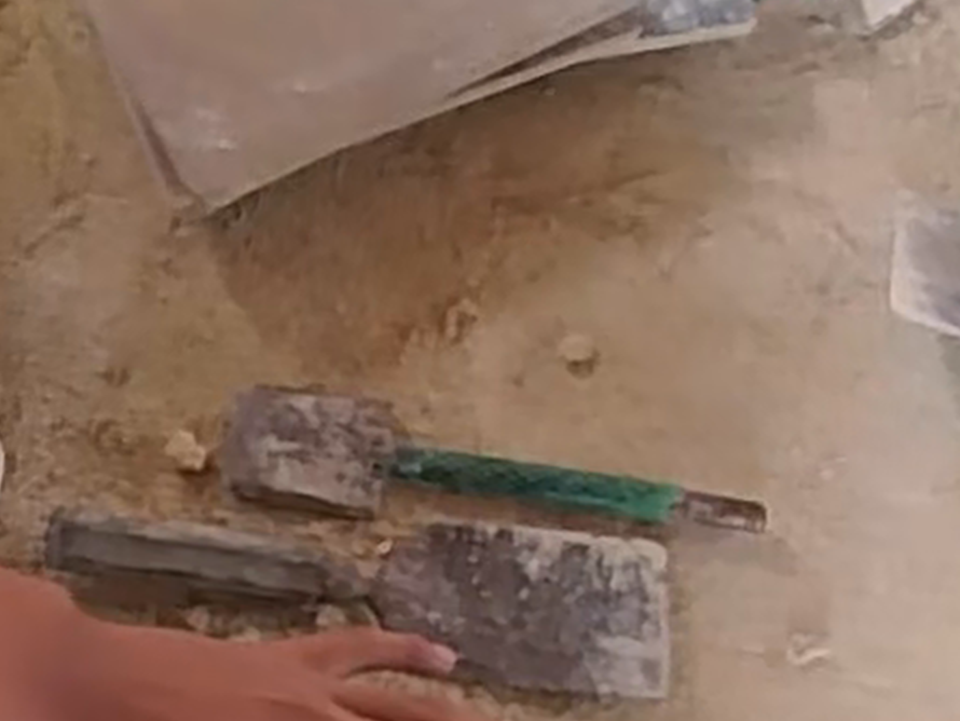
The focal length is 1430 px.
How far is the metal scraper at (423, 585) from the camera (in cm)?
61.6
